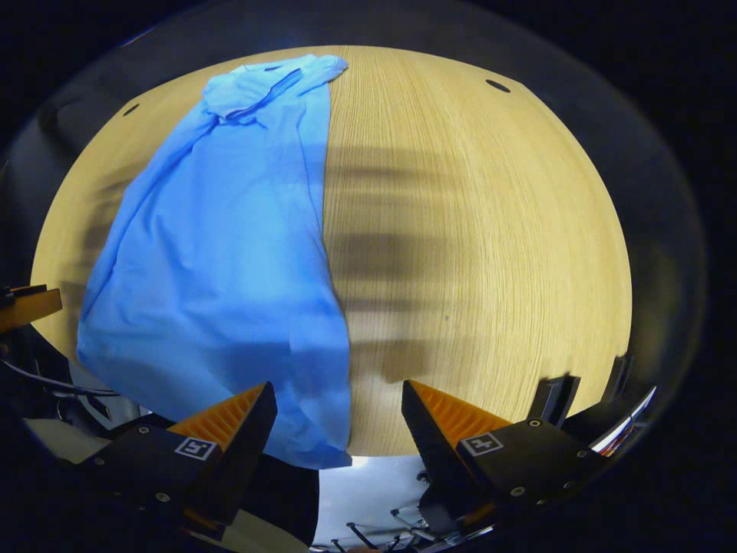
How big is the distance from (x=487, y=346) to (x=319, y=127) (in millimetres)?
270

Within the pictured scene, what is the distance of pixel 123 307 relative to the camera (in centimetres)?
13.2

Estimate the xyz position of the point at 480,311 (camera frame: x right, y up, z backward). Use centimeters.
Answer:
(8.7, -2.9, -17.5)

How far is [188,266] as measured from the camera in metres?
0.153

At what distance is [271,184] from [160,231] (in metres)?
0.109

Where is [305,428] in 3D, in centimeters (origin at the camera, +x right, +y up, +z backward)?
(-4.1, -12.4, -14.2)

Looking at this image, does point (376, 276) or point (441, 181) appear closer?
point (376, 276)

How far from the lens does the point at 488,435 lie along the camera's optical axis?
6.9 cm

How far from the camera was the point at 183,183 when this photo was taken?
0.550 feet

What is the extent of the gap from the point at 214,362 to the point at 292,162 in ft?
0.633

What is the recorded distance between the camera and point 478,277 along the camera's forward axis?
18.0 cm

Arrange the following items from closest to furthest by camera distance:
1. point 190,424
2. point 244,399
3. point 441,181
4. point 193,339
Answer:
point 190,424 < point 244,399 < point 193,339 < point 441,181

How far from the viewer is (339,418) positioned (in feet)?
0.481

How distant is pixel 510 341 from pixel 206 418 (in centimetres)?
21.5

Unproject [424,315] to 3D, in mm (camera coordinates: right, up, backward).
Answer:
(41, -31, -172)

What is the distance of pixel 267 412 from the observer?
0.114 m

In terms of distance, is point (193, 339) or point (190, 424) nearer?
point (190, 424)

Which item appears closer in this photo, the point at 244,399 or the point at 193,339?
the point at 244,399

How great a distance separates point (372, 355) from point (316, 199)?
0.139 m

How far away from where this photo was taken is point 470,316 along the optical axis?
0.569ft

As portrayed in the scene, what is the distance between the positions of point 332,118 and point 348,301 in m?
0.216

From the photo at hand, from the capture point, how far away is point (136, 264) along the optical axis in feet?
0.468

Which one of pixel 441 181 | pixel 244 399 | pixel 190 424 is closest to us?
pixel 190 424
